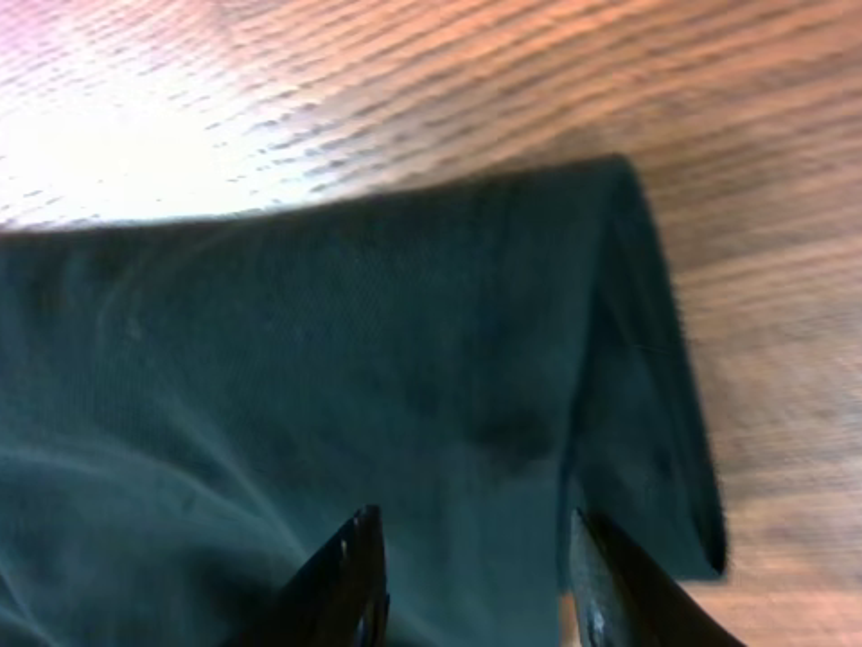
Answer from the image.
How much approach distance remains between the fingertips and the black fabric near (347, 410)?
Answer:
about 0.028 metres
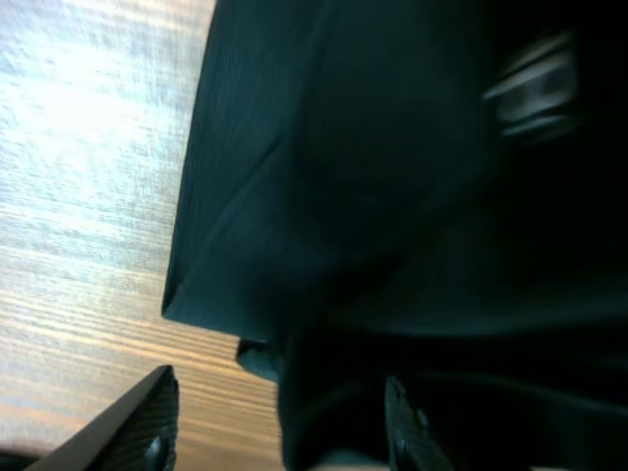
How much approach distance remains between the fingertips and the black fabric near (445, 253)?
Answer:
about 0.034 metres
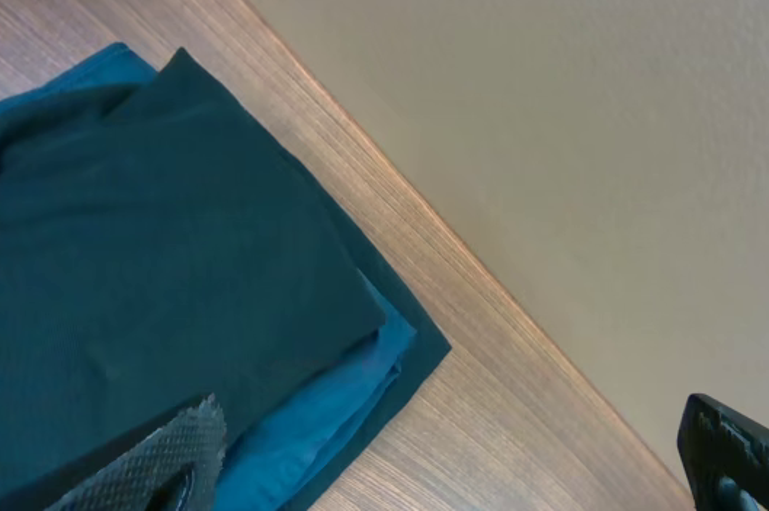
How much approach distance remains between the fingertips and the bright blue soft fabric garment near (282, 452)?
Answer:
about 0.116 metres
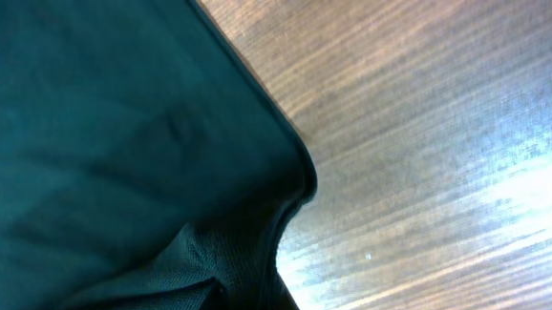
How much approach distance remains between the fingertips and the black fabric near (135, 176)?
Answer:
about 0.103 metres
